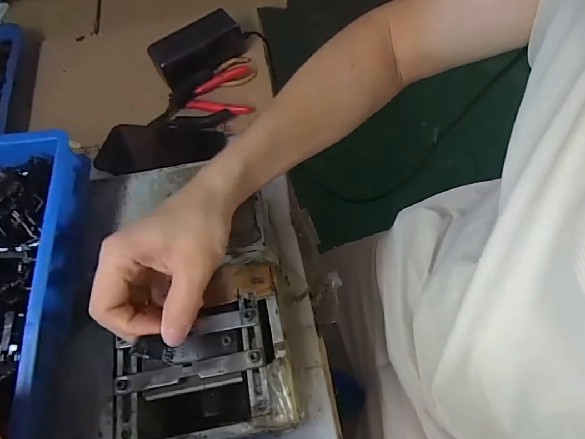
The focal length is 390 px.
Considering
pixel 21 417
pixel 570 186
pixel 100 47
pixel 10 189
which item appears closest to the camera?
pixel 570 186

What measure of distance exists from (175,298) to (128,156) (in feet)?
1.071

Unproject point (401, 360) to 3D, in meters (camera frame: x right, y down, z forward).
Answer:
(0.120, 0.155, 0.426)

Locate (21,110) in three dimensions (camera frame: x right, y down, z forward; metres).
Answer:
(-0.424, -0.170, 0.622)

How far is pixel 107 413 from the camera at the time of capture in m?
0.307

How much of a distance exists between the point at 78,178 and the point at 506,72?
44.7cm

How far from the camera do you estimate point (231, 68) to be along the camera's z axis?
0.580 meters

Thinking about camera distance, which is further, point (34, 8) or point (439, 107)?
point (34, 8)

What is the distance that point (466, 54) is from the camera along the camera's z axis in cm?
32.8

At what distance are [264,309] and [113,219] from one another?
0.165 meters

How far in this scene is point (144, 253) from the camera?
0.889 feet

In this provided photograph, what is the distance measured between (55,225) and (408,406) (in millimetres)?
404

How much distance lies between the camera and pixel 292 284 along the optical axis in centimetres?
42.9

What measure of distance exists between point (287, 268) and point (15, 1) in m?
0.687

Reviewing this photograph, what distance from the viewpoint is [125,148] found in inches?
20.91

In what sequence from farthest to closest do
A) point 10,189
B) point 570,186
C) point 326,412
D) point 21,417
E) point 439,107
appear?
1. point 439,107
2. point 326,412
3. point 10,189
4. point 21,417
5. point 570,186

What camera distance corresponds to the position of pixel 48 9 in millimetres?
719

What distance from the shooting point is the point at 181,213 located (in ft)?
0.927

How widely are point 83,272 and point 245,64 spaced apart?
391 millimetres

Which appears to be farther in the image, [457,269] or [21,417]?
[457,269]

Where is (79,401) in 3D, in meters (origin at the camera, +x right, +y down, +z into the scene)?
(-0.169, 0.145, 0.311)

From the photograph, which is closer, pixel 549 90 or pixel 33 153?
pixel 549 90

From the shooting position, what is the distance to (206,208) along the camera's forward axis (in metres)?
0.289
